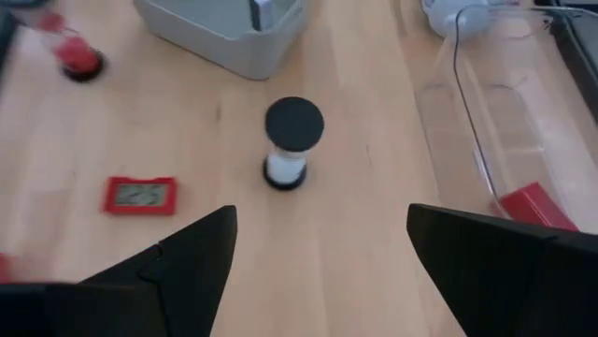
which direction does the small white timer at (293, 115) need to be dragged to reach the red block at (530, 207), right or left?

Right.

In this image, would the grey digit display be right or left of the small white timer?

Left.

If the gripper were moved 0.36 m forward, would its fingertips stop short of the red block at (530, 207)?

No.

